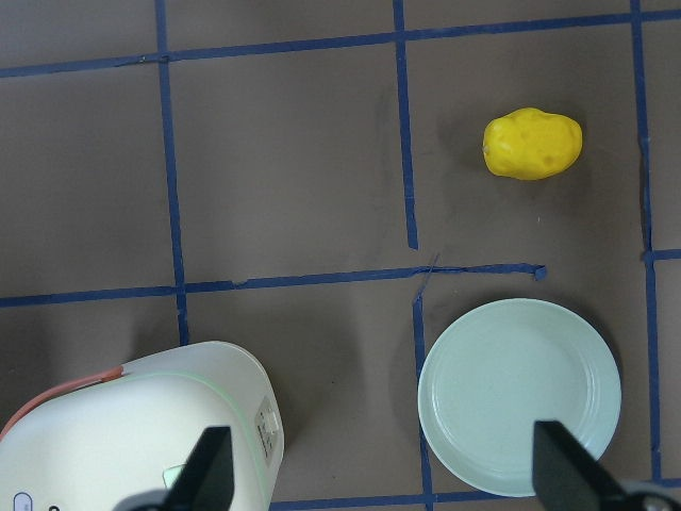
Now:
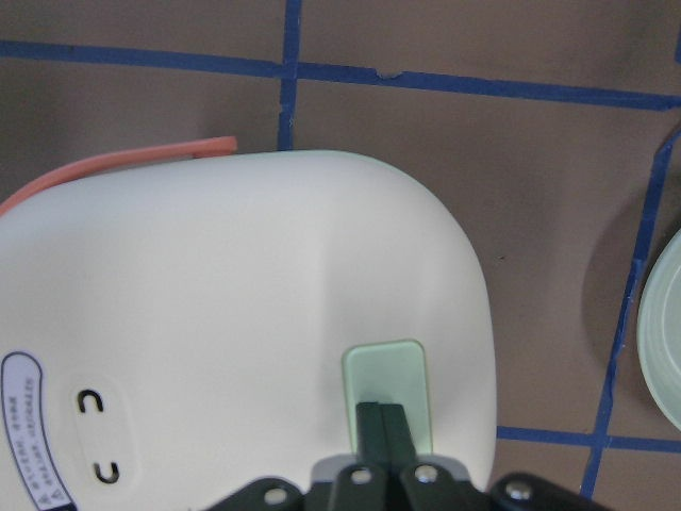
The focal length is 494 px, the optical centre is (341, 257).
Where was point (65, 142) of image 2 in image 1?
[51, 351]
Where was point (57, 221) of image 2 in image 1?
[35, 429]
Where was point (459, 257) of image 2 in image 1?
[217, 417]
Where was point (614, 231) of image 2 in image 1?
[399, 354]
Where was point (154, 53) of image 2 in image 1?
[100, 292]
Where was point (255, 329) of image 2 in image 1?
[124, 467]
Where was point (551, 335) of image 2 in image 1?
[376, 428]
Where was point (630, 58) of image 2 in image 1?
[381, 250]
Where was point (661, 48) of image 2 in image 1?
[398, 242]
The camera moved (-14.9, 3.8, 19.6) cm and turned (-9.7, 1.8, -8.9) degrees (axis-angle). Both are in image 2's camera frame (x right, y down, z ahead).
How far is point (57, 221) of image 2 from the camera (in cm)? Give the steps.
Match in image 1: (35, 429)
Lens distortion: small
Without the rotation = (35, 429) rotated by (9.7, -1.8, 8.9) degrees = (8, 294)
Shift in y = 294 − 221 = 73 px
Pixels from centre = 294 − 257 = 37 px
Depth = (focal length × move down − pixels from centre × move ahead) ÷ shift = (494 × 3.8 − 37 × 19.6) ÷ 73 = (1877.2 − 725.2) ÷ 73 = 1152 ÷ 73 = 15.8 cm
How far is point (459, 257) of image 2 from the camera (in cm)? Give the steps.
Match in image 1: (217, 417)
Lens distortion: small
Without the rotation = (217, 417) rotated by (9.7, -1.8, 8.9) degrees = (189, 309)
Shift in x = 189 − 459 = -270 px
Pixels from centre = 189 − 341 = -152 px
Depth = (focal length × move right − pixels from centre × move ahead) ÷ shift = (494 × (-14.9) − (-152) × 19.6) ÷ (-270) = (-7360.6 − (-2979.2)) ÷ (-270) = -4381.4 ÷ (-270) = 16.2 cm
